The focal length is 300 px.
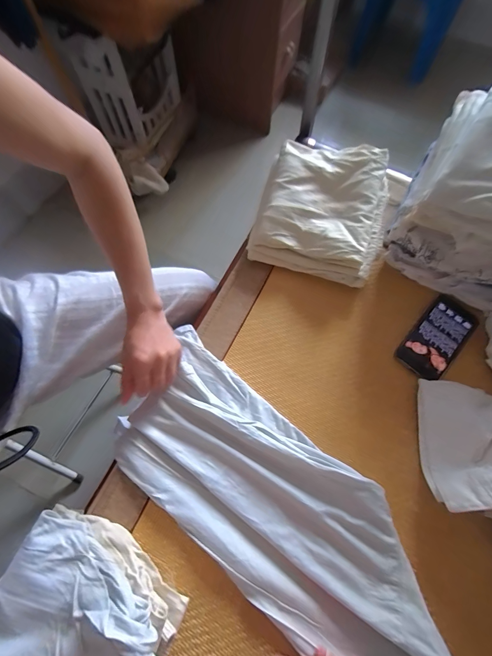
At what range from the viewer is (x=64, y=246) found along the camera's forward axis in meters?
1.17

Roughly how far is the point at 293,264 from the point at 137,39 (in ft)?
2.63

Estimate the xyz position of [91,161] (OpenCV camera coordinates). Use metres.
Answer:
(-0.163, -0.175, 0.313)

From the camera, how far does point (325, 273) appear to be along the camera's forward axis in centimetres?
48.5

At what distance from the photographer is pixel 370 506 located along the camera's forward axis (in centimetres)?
36.4

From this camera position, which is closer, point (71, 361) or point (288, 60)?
point (71, 361)

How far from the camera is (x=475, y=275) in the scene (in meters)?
0.44

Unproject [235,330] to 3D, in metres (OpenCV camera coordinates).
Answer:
(-0.017, 0.004, 0.469)

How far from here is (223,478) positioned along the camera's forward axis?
0.39 m

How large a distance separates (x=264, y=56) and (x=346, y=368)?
3.662ft

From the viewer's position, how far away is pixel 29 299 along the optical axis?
418 mm

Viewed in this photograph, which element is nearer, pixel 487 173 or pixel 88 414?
pixel 487 173

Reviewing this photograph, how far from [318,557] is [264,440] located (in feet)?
0.48

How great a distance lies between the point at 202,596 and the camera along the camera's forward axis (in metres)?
0.35

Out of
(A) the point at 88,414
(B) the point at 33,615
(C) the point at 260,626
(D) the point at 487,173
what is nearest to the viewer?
(B) the point at 33,615

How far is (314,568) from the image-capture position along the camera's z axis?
0.35 meters

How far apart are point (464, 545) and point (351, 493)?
16.2cm

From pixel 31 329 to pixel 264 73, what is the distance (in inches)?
45.42

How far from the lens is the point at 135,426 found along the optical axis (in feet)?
1.34

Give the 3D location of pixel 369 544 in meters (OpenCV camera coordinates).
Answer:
(0.150, 0.263, 0.361)

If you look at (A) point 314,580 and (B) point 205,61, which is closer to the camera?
(A) point 314,580

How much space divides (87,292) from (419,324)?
1.700 ft

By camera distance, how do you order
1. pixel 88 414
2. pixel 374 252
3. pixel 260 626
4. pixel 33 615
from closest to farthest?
pixel 33 615 → pixel 260 626 → pixel 374 252 → pixel 88 414
